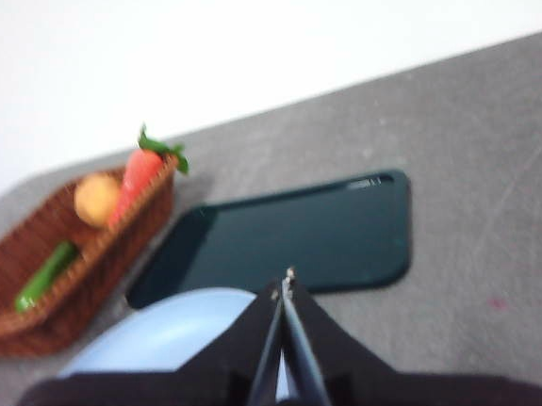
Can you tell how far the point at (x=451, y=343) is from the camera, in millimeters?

~252 millimeters

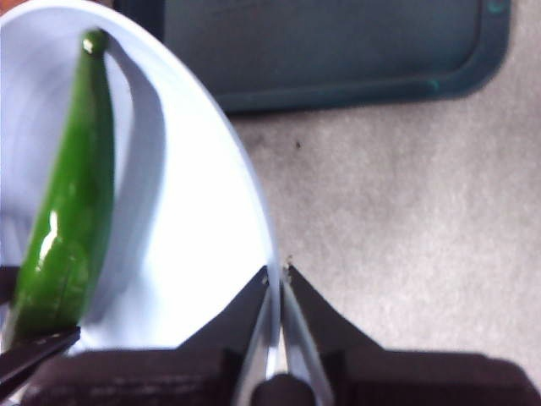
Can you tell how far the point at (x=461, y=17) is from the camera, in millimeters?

~187 millimeters

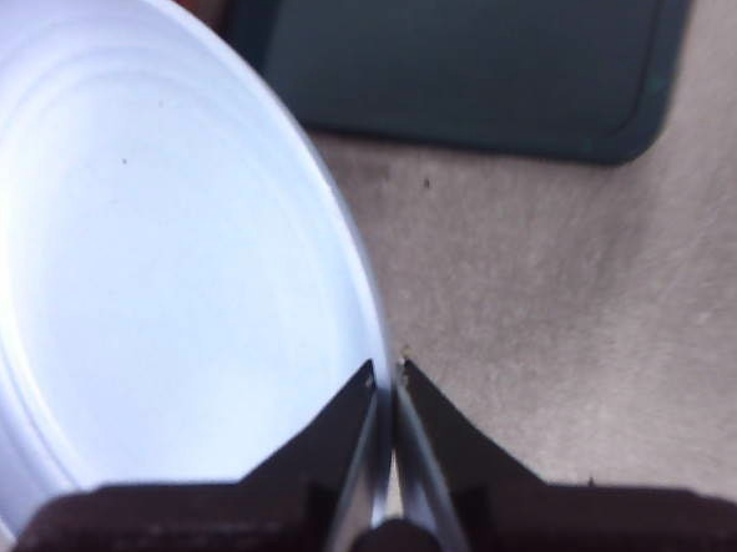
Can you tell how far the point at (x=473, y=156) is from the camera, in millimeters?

~296 millimeters

